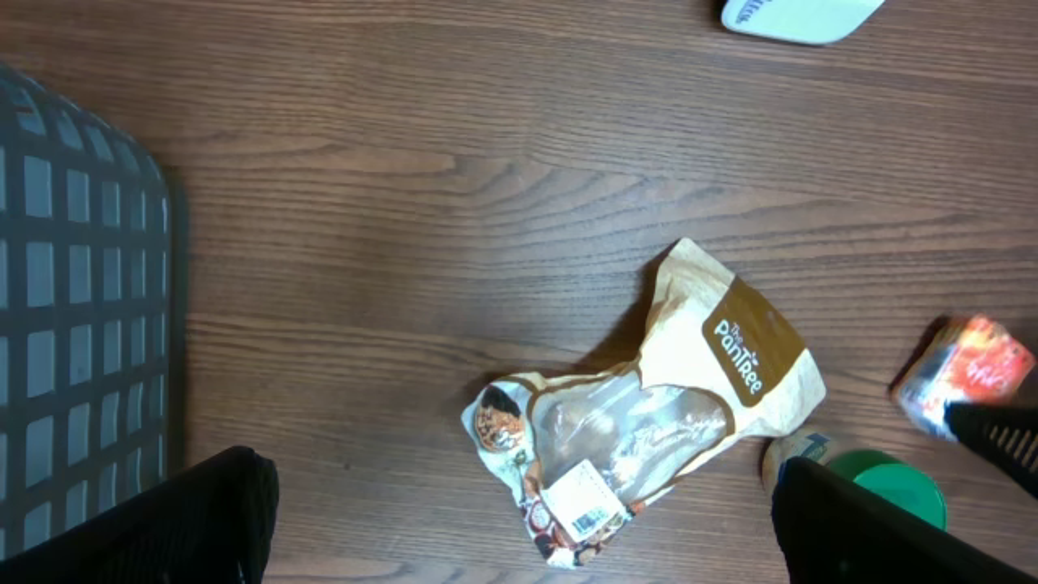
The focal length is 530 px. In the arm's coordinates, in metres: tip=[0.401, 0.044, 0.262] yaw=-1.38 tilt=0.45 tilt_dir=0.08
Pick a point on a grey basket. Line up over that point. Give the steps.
Grey basket: pixel (88, 323)
Where the gripper would land: (497, 338)
Gap right in the image ≈ -0.187 m
Gap up in the image ≈ 0.016 m
Image right, in the arm's axes = (cos(yaw), sin(yaw)) = (cos(-1.38), sin(-1.38)) = (0.190, -0.982)
Image up, in the arm's axes = (-sin(yaw), cos(yaw)) = (0.982, 0.190)
Move = gap right × image right + gap up × image up = -0.187 × (0.190, -0.982) + 0.016 × (0.982, 0.190) = (-0.020, 0.187) m
New position = tip + move = (0.401, 0.044) + (-0.020, 0.187) = (0.381, 0.231) m
Distance to move = √((-0.020)² + 0.187²) = 0.188 m
Lined up to begin with (within 0.02 m)? 0.188 ≥ 0.02, so no
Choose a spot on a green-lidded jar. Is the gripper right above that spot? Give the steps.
Green-lidded jar: pixel (887, 477)
Where the gripper would land: (497, 338)
Gap right in the image ≈ 0.220 m
Gap up in the image ≈ -0.069 m
Image right, in the arm's axes = (cos(yaw), sin(yaw)) = (cos(-1.38), sin(-1.38)) = (0.190, -0.982)
Image up, in the arm's axes = (-sin(yaw), cos(yaw)) = (0.982, 0.190)
Move = gap right × image right + gap up × image up = 0.220 × (0.190, -0.982) + (-0.069) × (0.982, 0.190) = (-0.026, -0.229) m
New position = tip + move = (0.401, 0.044) + (-0.026, -0.229) = (0.375, -0.185) m
Distance to move = √((-0.026)² + (-0.229)²) = 0.230 m
Lined up (within 0.02 m)? 0.230 ≥ 0.02, so no
